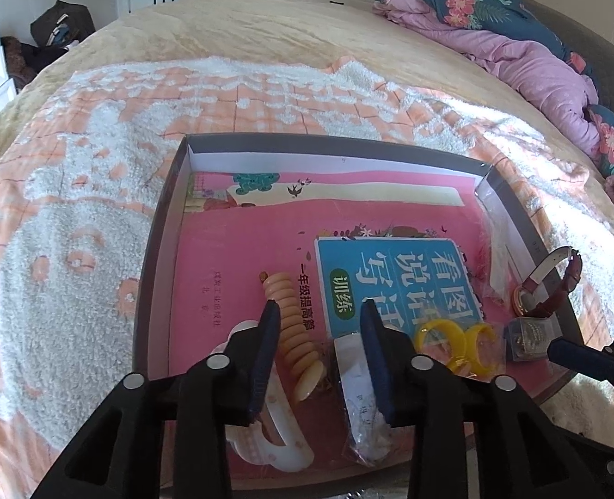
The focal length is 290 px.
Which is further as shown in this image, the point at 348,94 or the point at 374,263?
the point at 348,94

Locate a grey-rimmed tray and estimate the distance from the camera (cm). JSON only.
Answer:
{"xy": [166, 223], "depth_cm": 15.9}

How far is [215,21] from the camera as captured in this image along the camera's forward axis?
0.556m

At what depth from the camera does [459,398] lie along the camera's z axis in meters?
0.060

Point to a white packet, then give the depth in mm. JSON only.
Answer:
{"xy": [360, 394], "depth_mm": 119}

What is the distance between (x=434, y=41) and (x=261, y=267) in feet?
4.543

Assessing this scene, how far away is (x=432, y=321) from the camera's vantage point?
16.0cm

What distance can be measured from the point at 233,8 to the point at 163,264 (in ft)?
3.411

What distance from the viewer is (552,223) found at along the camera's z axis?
0.902 feet

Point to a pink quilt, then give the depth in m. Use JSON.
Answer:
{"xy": [526, 61], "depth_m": 0.636}

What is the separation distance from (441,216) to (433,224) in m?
0.016

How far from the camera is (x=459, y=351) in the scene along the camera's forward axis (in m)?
0.151

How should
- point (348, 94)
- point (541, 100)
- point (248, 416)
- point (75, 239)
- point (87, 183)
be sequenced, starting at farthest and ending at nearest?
1. point (541, 100)
2. point (348, 94)
3. point (87, 183)
4. point (75, 239)
5. point (248, 416)

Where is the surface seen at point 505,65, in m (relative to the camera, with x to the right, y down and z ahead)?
(0.770, -0.716, 0.736)

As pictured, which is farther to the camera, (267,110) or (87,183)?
(267,110)

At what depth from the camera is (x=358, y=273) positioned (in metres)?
0.184

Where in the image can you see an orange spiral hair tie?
[293,329]

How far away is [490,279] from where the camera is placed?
18.0cm

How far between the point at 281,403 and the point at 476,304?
16.1 cm

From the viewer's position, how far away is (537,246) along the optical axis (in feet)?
0.648

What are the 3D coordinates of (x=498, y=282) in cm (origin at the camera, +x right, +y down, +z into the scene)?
(14.6, 2.6, 18.2)
